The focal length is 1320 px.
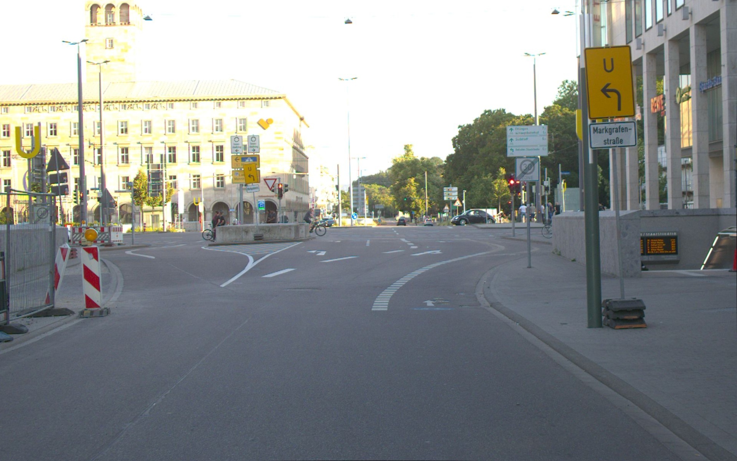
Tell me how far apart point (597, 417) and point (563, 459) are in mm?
1616

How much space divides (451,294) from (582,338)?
9404mm

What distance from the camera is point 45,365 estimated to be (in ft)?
45.3

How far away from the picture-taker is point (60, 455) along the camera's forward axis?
8.19 metres

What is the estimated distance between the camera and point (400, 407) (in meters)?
10.2

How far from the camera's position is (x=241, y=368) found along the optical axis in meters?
12.8

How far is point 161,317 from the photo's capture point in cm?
2059

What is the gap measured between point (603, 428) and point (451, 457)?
153 centimetres

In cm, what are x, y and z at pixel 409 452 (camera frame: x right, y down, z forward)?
(27, 142, 832)

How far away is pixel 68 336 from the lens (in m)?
17.6

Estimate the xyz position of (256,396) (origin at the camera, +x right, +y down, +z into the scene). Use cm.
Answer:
(-91, 140, 1088)

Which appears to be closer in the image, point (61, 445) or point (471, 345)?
point (61, 445)

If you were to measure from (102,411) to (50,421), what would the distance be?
46 centimetres

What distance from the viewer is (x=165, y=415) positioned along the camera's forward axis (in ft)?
32.3

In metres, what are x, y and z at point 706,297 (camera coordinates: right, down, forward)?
(5.45, 1.14, 21.09)

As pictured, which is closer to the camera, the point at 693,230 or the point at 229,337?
the point at 229,337

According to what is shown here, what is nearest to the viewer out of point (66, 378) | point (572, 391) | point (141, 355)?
point (572, 391)

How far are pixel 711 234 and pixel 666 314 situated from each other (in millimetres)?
21250

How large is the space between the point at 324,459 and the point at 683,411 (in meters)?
3.09

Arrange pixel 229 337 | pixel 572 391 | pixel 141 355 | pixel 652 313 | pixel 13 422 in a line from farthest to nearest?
pixel 652 313, pixel 229 337, pixel 141 355, pixel 572 391, pixel 13 422

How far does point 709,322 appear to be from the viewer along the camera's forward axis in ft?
54.7

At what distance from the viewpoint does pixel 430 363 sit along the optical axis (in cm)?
1325
